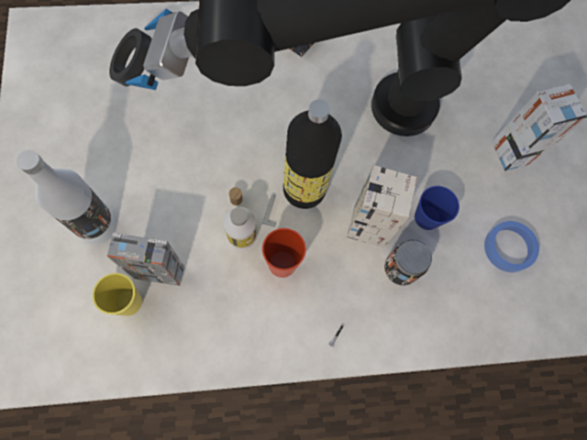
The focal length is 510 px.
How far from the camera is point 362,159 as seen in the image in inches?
41.67

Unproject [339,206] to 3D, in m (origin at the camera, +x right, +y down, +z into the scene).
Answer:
(0.093, -0.027, 1.023)

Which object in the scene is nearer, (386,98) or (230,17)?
(230,17)

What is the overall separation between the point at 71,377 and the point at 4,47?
183.4 cm

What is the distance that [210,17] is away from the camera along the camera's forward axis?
669 mm

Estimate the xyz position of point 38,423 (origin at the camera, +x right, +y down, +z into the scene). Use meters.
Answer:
(-0.862, 0.689, 1.720)

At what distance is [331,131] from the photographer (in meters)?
0.777

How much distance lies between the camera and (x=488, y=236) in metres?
1.003

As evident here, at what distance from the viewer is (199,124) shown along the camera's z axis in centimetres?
106.6

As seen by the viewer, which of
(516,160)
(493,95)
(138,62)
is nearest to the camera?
(138,62)

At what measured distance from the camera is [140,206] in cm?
100.3

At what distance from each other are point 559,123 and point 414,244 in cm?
32.5

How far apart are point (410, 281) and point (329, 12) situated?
1.633ft

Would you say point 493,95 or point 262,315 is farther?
point 493,95

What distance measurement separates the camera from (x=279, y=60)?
1124 mm

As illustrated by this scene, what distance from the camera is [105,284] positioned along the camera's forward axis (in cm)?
88.1

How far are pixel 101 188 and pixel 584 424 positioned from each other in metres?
1.801
